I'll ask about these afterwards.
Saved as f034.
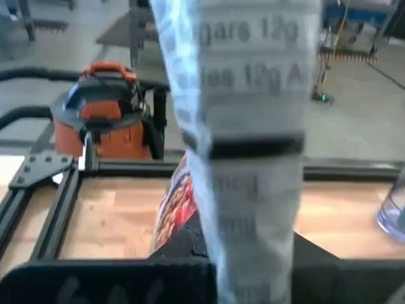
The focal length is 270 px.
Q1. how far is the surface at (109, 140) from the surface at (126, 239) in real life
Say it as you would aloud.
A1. thirty-nine inches

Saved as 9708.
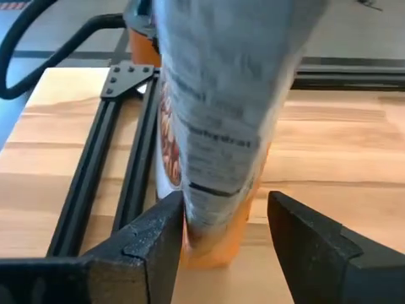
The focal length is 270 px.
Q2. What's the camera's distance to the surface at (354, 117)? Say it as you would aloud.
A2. thirteen inches

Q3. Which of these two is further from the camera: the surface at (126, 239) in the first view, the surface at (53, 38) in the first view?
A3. the surface at (53, 38) in the first view

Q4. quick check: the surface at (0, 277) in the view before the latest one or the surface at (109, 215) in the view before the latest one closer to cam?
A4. the surface at (0, 277) in the view before the latest one

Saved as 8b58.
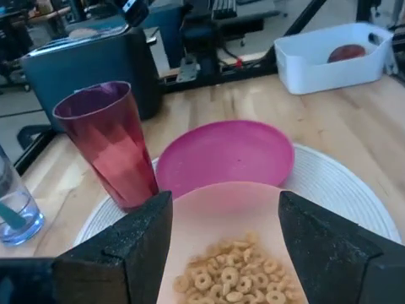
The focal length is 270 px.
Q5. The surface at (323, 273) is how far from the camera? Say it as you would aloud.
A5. three inches

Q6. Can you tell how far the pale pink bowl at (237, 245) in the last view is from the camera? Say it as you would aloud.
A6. eleven inches

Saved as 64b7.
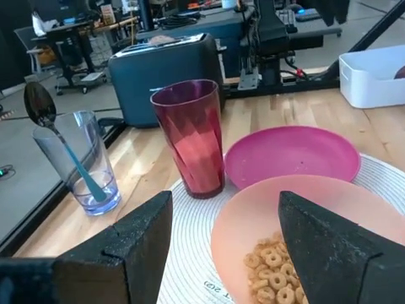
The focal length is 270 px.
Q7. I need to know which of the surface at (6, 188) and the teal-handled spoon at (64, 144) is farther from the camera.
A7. the surface at (6, 188)

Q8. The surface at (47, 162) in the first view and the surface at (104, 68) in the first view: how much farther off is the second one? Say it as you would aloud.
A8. thirty-five inches

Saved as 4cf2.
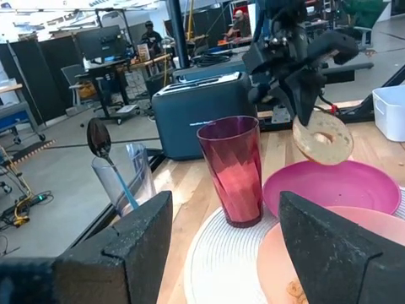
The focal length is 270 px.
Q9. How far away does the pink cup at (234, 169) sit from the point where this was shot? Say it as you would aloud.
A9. fifteen inches

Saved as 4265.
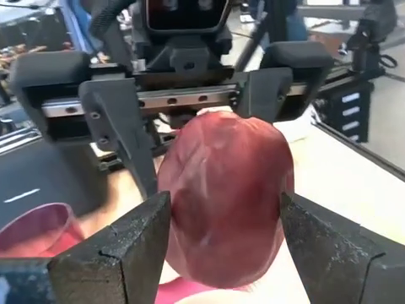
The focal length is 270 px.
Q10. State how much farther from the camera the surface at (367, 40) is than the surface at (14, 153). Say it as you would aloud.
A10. nine inches

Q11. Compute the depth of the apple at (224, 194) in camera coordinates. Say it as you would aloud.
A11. four inches

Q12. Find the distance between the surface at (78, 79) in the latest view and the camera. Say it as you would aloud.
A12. six inches

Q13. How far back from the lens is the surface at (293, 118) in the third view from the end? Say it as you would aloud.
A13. twenty-three inches

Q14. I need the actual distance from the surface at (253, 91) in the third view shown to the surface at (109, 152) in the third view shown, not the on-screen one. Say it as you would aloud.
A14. fifteen inches

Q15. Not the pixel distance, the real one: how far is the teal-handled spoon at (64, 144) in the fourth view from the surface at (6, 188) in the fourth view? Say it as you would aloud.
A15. ninety-two inches

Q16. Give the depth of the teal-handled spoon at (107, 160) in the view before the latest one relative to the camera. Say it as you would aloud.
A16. sixteen inches

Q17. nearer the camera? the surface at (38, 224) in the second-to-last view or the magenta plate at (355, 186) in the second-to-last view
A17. the magenta plate at (355, 186) in the second-to-last view

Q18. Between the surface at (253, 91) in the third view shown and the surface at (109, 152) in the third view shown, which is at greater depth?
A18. the surface at (253, 91) in the third view shown

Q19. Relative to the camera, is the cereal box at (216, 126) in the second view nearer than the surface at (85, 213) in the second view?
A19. yes

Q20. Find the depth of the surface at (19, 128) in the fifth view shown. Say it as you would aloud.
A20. one hundred sixty-nine inches

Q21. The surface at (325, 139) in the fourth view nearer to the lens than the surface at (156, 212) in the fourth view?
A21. no

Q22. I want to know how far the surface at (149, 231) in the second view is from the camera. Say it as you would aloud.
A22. three inches

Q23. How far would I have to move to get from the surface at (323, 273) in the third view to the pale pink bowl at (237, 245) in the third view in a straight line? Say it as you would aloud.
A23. eight inches

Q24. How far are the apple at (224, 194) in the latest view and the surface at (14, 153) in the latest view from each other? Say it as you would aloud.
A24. nineteen inches

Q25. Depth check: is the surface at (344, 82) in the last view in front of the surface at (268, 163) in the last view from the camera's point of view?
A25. no

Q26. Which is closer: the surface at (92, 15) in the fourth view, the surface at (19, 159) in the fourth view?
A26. the surface at (19, 159) in the fourth view

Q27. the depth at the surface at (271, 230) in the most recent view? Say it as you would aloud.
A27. four inches

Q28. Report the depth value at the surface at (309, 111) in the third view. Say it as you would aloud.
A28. nineteen inches

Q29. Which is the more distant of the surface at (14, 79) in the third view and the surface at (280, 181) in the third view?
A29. the surface at (14, 79) in the third view

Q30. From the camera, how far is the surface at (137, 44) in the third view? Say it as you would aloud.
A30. twenty-one inches

